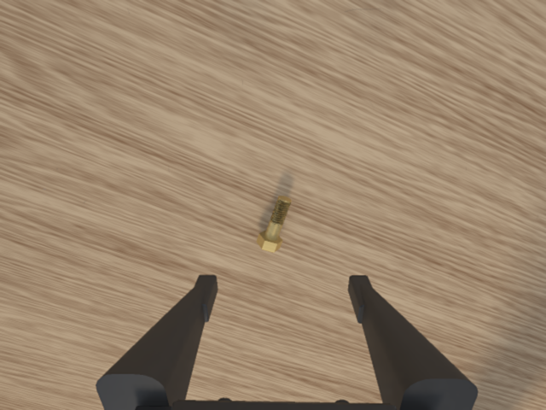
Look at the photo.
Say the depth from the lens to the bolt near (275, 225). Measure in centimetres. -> about 23.6 cm
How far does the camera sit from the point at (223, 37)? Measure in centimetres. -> about 19.6 cm
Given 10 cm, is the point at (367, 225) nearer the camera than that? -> no
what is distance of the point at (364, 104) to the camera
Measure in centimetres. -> about 21.4 cm
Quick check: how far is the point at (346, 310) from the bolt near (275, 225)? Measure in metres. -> about 0.127 m
